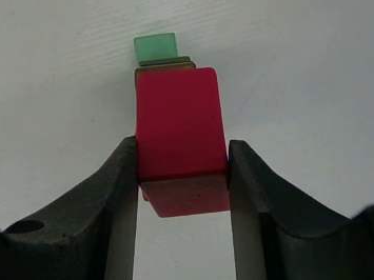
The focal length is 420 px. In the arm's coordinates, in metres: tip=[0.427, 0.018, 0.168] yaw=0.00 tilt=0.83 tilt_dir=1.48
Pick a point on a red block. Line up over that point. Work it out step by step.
Red block: at (180, 114)
Spot straight below the gripper: (187, 138)
Error right in the image ~ -0.003 m
Error up in the image ~ 0.010 m
Image right, in the arm's axes = (cos(yaw), sin(yaw)) = (cos(0.00), sin(0.00)) = (1.000, 0.000)
Image up, in the arm's axes = (-sin(yaw), cos(yaw)) = (0.000, 1.000)
Move = error right * image right + error up * image up = -0.003 * (1.000, 0.000) + 0.010 * (0.000, 1.000) = (-0.003, 0.010) m
New position = tip + move = (0.427, 0.018) + (-0.003, 0.010) = (0.424, 0.028) m
Length of the move = sqrt((-0.003)**2 + 0.010**2) = 0.010 m
Lined up before the move (within 0.02 m)? 0.010 < 0.02, so yes
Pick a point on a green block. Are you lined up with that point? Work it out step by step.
Green block: at (156, 47)
Spot straight below the gripper: (187, 138)
Error right in the image ~ -0.009 m
Error up in the image ~ 0.040 m
Image right, in the arm's axes = (cos(yaw), sin(yaw)) = (cos(0.00), sin(0.00)) = (1.000, 0.000)
Image up, in the arm's axes = (-sin(yaw), cos(yaw)) = (0.000, 1.000)
Move = error right * image right + error up * image up = -0.009 * (1.000, 0.000) + 0.040 * (0.000, 1.000) = (-0.009, 0.040) m
New position = tip + move = (0.427, 0.018) + (-0.009, 0.040) = (0.418, 0.058) m
Length of the move = sqrt((-0.009)**2 + 0.040**2) = 0.041 m
Lined up (within 0.02 m)? 0.041 >= 0.02, so no
